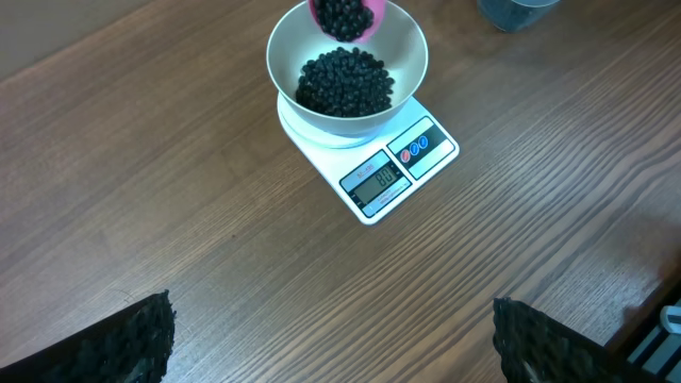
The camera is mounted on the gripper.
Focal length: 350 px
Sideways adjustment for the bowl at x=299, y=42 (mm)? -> Left: 49mm
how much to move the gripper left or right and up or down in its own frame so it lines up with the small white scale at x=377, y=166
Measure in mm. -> Right: 41mm and down: 77mm
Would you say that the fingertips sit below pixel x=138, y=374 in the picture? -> No
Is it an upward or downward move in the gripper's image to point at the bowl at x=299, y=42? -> Up
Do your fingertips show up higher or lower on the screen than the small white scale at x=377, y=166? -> Lower
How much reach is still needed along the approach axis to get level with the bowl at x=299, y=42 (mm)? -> About 364mm
